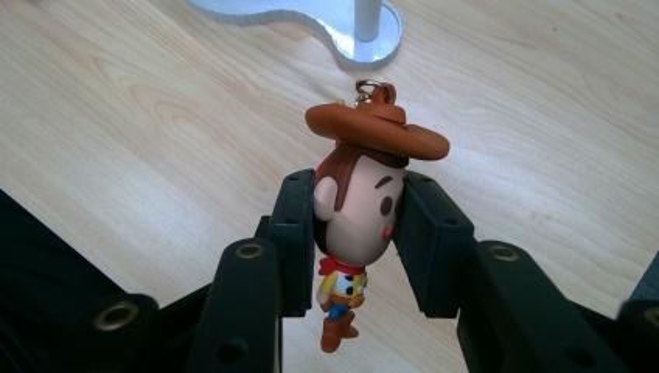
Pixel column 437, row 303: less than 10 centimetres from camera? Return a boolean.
True
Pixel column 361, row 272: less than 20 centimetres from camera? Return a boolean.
True
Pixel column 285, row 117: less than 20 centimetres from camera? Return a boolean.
False
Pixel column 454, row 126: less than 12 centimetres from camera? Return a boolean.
False
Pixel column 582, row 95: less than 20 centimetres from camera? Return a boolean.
False
